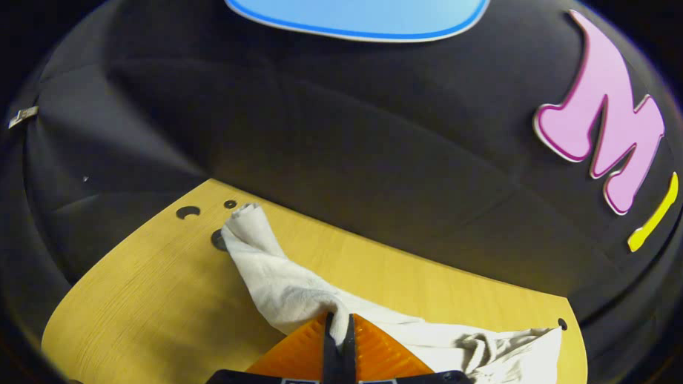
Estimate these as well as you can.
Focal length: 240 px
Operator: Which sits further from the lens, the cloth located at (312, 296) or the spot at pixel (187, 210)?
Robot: The spot at pixel (187, 210) is more distant.
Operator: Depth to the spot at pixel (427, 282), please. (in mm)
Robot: I'd estimate 383mm.
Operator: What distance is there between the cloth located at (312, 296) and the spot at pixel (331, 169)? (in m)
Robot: The distance is about 0.232m.
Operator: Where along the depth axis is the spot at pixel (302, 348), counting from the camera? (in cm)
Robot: It's roughly 8.6cm from the lens.
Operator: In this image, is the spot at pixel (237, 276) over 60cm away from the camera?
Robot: Nope.
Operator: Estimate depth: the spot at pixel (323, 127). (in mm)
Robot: It's roughly 288mm from the lens.
